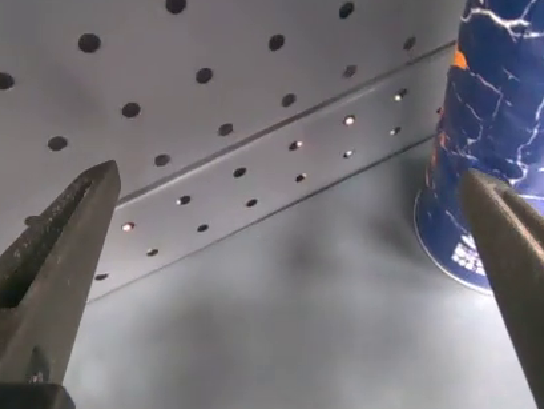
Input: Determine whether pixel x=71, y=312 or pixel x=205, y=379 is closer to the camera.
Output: pixel x=71, y=312
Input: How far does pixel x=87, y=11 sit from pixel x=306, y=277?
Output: 0.14 m
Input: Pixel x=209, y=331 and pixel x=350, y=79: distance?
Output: 0.12 m
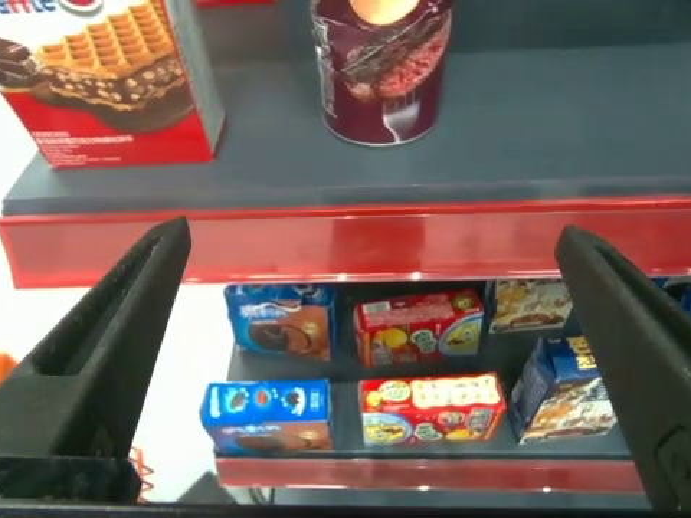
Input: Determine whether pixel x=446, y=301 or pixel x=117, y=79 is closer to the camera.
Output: pixel x=117, y=79
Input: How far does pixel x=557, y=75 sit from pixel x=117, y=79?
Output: 0.25 m
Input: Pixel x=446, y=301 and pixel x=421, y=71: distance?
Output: 0.37 m
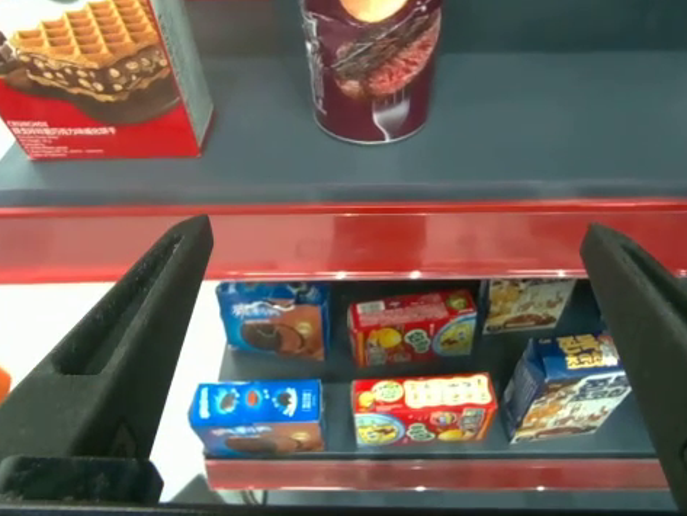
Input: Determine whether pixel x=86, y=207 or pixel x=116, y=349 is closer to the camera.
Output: pixel x=116, y=349
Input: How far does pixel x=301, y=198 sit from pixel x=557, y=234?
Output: 0.13 m
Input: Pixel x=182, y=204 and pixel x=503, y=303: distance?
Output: 0.44 m
